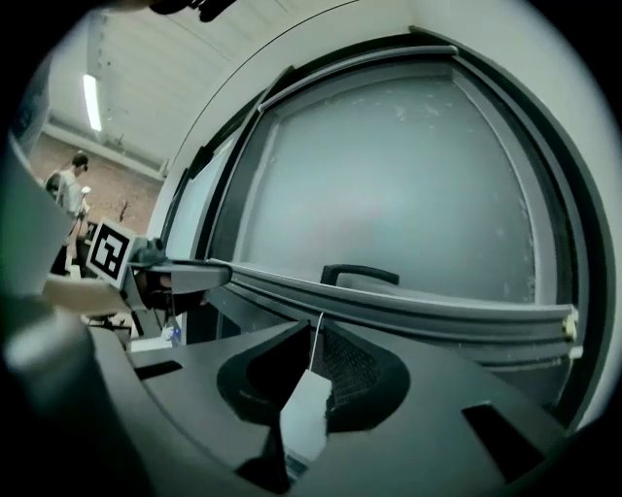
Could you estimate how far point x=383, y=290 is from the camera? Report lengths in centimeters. 21 cm.
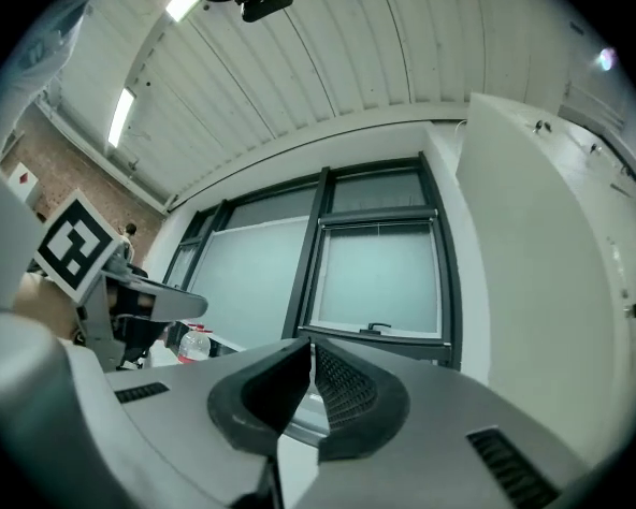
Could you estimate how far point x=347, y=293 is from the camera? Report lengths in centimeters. 101 cm.
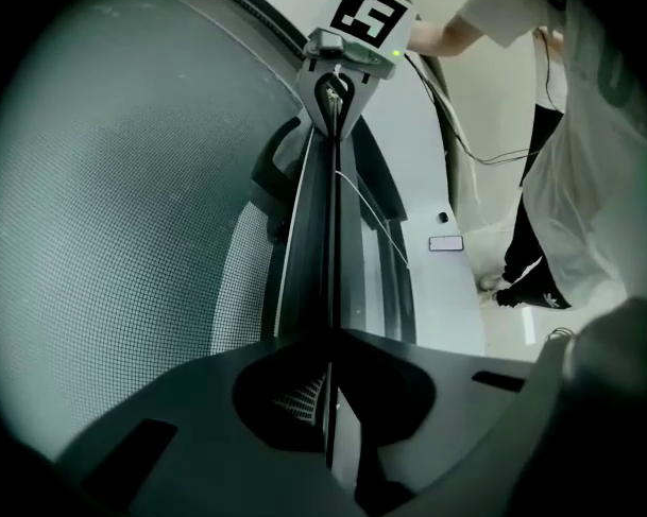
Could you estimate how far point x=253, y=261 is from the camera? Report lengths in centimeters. 15 cm.
